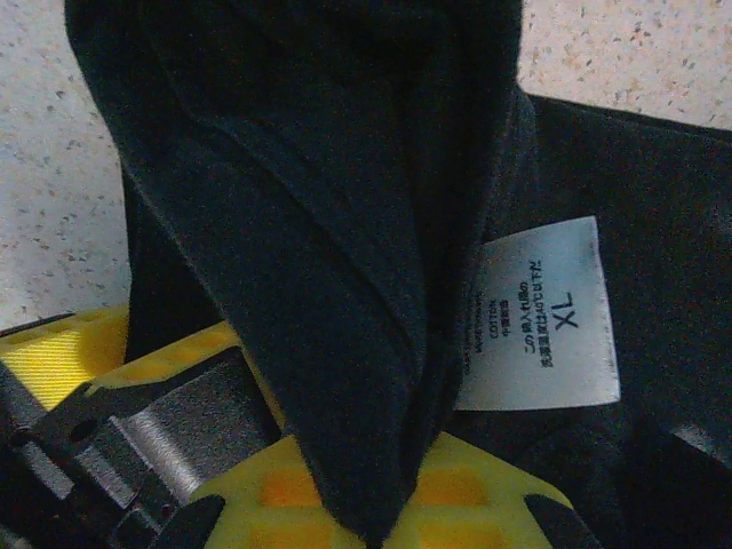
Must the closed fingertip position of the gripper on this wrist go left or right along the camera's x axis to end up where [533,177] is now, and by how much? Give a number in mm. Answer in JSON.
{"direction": "right", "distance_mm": 62}

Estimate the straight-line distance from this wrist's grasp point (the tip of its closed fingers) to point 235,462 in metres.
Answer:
0.04

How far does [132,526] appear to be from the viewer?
10.2 centimetres

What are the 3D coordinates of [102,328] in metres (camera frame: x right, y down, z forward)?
(-0.094, 0.018, 0.158)

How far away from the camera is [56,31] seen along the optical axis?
0.16 metres

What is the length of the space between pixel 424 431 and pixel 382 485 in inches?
0.55

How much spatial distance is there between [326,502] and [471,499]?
24 millimetres

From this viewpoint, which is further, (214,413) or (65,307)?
(65,307)

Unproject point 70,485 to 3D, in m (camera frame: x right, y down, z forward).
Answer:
(-0.069, 0.048, 0.102)

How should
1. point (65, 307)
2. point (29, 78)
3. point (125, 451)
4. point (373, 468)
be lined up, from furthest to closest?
point (65, 307), point (29, 78), point (125, 451), point (373, 468)

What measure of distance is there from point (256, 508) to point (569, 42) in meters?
0.18

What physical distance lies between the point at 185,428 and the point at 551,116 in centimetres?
16.0

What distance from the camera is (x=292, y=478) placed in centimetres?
7.2

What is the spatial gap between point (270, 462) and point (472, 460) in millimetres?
33

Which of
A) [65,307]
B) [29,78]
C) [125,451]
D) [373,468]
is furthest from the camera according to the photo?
[65,307]

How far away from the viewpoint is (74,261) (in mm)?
179

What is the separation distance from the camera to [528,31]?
16.2 cm

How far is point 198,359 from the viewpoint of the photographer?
0.12 m

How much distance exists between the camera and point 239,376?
0.12m

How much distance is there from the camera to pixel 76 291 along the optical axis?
18.3 centimetres

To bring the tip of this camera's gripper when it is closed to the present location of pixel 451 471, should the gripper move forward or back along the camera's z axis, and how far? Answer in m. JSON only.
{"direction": "back", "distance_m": 0.022}

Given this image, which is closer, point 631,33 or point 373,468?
point 373,468

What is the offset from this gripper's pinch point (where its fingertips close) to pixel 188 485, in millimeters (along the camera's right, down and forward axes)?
(-44, 15, 14)

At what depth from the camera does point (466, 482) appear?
0.233 ft

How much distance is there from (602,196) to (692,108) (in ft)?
0.16

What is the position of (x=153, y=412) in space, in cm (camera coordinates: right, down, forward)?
(-4.8, 3.0, 10.0)
